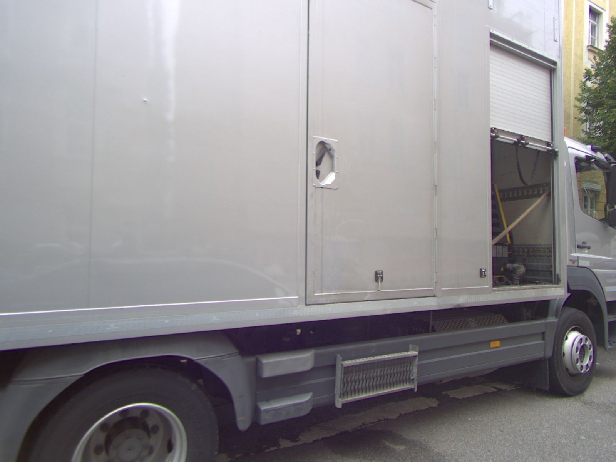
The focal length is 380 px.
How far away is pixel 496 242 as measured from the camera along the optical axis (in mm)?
3757

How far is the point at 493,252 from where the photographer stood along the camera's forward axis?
307 cm

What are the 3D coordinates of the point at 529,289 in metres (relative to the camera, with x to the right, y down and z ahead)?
(1.90, 0.49, 3.30)

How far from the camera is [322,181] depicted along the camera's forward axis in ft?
7.57

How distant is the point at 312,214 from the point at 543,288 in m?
2.45

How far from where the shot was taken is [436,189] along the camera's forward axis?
2.76 meters

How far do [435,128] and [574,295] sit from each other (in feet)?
7.45

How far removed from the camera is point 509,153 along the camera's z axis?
13.2 feet

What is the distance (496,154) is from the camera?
4.20 metres

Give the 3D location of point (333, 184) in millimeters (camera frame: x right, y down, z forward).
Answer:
(158, -271, 2343)

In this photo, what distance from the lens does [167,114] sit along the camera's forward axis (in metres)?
1.81

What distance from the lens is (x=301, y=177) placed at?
2200 millimetres

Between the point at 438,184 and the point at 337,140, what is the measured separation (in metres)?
0.93

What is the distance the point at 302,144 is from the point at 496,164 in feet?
9.47

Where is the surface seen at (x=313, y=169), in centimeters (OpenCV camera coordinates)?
(3, -35, 228)

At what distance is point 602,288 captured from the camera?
4369 millimetres

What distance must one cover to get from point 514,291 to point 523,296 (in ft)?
0.26

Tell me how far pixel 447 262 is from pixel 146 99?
7.07ft
